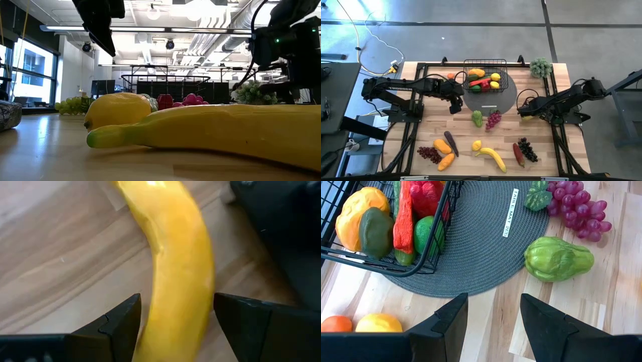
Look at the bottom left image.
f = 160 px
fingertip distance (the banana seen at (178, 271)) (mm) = 26
